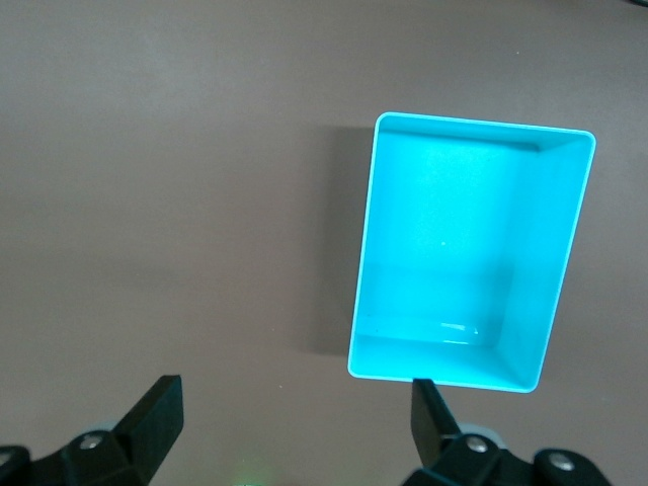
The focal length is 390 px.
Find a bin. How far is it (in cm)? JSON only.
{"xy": [471, 253], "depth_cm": 56.2}
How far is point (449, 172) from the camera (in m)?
0.540
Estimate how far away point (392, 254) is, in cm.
56.6
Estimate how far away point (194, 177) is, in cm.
54.9
